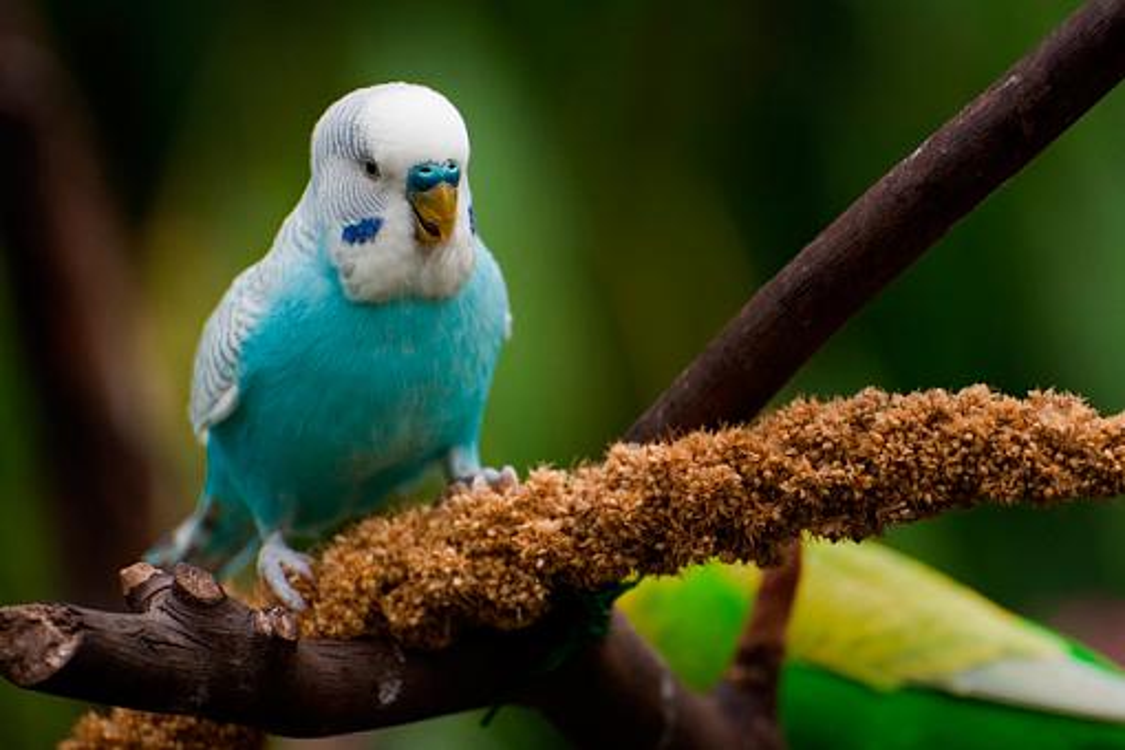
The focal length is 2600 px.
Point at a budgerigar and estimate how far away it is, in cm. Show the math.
Pixel: (349, 340)
Edges: (261, 574), (446, 102)
Size in the image = √((446 − 261)² + (574 − 102)²) = 507 px
Actual size ≈ 8.2 cm
Distance = focal length × actual size / size in the image = 2600 × 8.2 / 507 = 42.1 cm
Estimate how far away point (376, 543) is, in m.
0.406
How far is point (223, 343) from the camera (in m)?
0.431
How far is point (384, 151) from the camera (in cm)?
38.8
